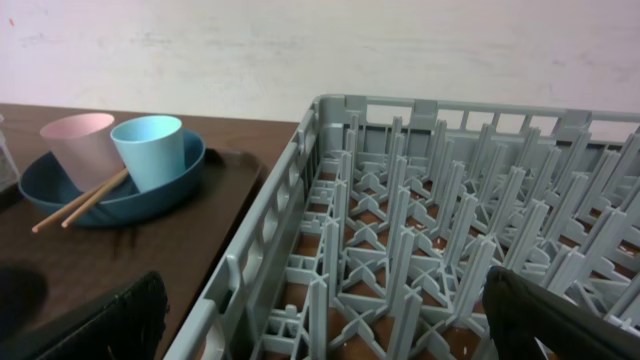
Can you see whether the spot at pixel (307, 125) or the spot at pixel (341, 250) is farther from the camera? the spot at pixel (307, 125)
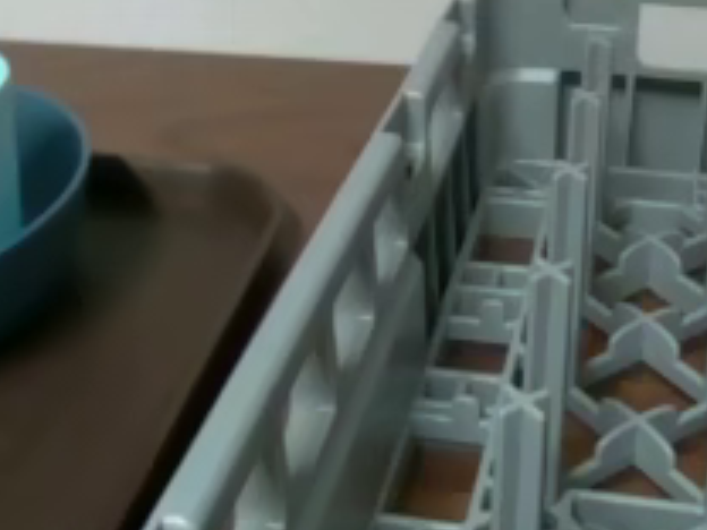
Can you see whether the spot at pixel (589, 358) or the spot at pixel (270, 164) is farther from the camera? the spot at pixel (270, 164)
